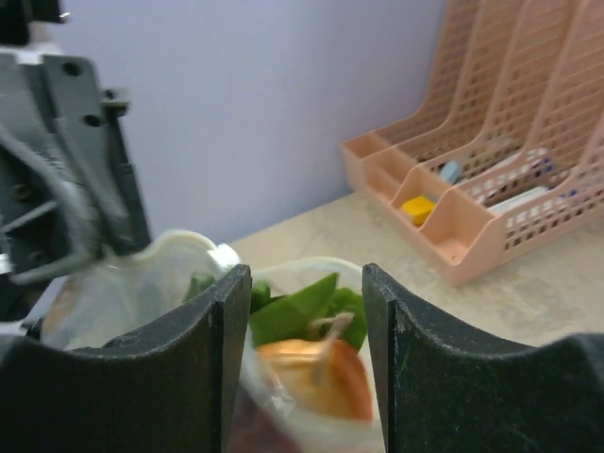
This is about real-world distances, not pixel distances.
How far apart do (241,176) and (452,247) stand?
0.369 meters

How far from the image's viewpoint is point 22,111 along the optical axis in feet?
0.494

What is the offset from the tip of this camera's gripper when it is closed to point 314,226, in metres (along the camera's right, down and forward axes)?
(0.012, -0.025, 0.504)

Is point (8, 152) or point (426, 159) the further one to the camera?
point (426, 159)

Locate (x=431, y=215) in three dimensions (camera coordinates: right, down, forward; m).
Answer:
(0.171, -0.022, 0.512)

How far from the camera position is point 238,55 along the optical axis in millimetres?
556

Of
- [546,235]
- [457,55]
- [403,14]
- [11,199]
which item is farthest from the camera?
[457,55]

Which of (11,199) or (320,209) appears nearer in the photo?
(11,199)

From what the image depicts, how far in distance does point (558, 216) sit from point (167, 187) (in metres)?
0.584

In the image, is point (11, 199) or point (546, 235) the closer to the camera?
point (11, 199)

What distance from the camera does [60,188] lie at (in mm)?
122

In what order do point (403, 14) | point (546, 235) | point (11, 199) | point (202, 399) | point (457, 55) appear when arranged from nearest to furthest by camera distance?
1. point (202, 399)
2. point (11, 199)
3. point (546, 235)
4. point (403, 14)
5. point (457, 55)

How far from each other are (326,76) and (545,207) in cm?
38.6

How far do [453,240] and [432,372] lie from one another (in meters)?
0.514

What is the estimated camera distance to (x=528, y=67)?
0.557 meters

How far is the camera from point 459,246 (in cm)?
53.2

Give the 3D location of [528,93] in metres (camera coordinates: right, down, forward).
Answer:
(0.350, -0.219, 0.583)

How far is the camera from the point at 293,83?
60.6 centimetres

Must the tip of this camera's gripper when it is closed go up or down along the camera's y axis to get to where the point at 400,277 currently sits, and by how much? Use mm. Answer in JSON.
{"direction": "down", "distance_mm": 49}

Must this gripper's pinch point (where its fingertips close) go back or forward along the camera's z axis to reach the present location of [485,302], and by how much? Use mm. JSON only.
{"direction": "forward", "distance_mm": 304}

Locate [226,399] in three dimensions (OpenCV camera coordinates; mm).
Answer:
(-23, 47, 104)

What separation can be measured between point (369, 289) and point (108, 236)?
88 mm

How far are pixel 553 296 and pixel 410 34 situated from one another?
0.475 m

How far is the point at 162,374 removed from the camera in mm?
61

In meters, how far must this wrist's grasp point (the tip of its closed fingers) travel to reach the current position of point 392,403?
0.065

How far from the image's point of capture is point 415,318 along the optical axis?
0.088 m

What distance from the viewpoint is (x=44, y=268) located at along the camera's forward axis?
0.144 metres
